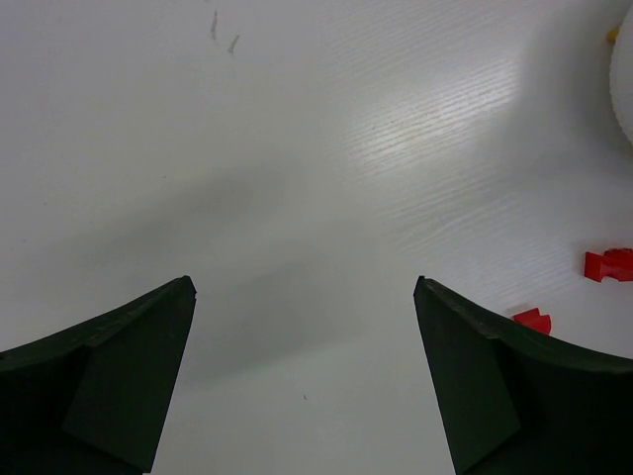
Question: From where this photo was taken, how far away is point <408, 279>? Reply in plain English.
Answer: Looks like 28.3 cm.

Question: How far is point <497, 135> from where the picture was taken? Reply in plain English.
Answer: Estimated at 26.5 cm.

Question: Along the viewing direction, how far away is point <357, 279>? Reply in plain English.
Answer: Close to 28.3 cm.

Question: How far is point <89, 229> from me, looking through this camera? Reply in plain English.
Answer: About 27.8 cm from the camera.

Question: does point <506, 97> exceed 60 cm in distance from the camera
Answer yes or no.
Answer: no

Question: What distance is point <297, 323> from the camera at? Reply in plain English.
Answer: That's 28.9 cm.

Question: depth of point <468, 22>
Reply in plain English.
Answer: Maybe 25.3 cm.

